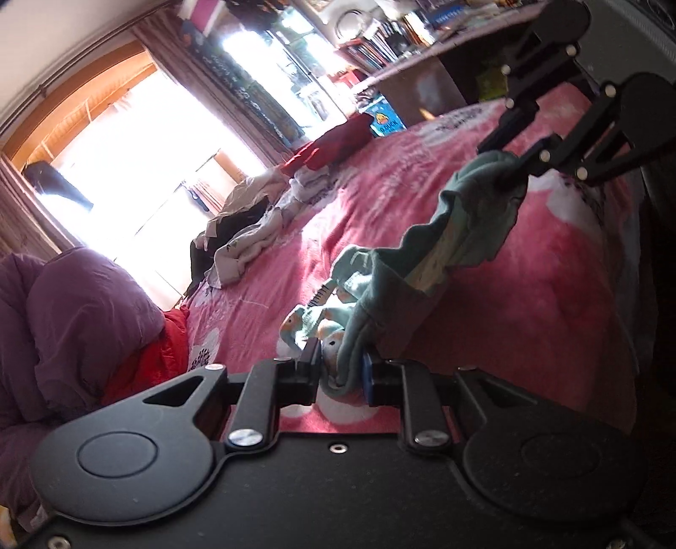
I want to know how far the point at (196, 158) is from the camera. (Unit: centimetres) A rough figure will do. Tell me briefly.
Close to 333 cm.
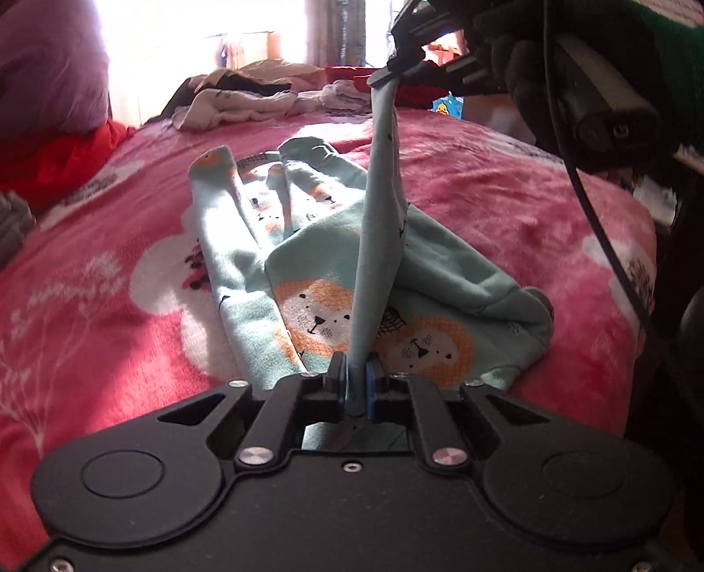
I want to know how far the point at (593, 190) is from the camera. (Unit: centimetres) A rough figure will do. Tell me briefly.
Close to 42 cm.
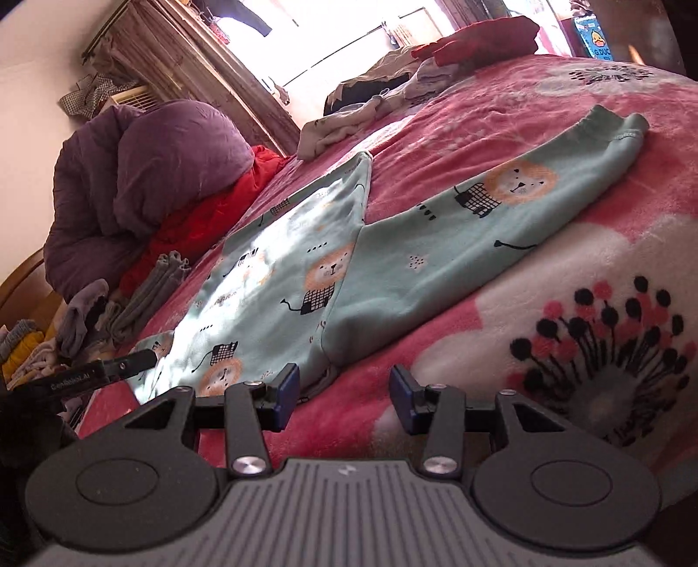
I want to know how far the point at (265, 371) is from the camera. (Unit: centimetres) A rough figure will do. Tell me briefly.
Close to 24 cm.
